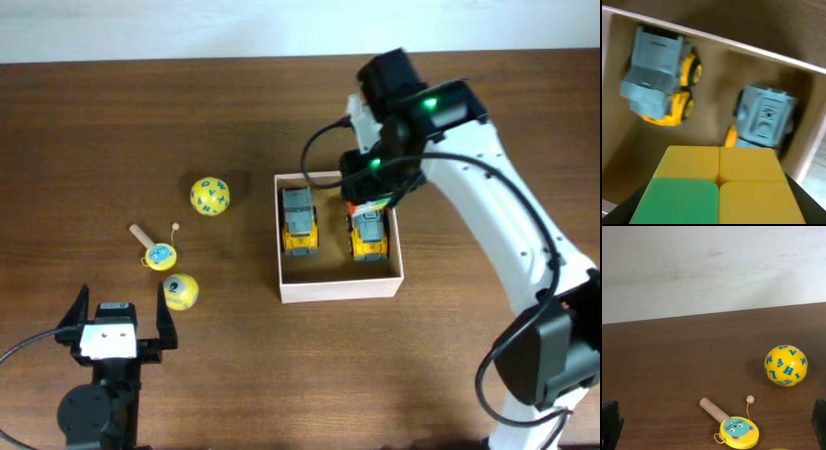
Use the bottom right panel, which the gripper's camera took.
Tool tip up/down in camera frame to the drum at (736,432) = down
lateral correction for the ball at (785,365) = right
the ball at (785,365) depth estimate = 29.8 cm
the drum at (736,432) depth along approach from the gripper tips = 10.3 cm
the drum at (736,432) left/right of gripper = right
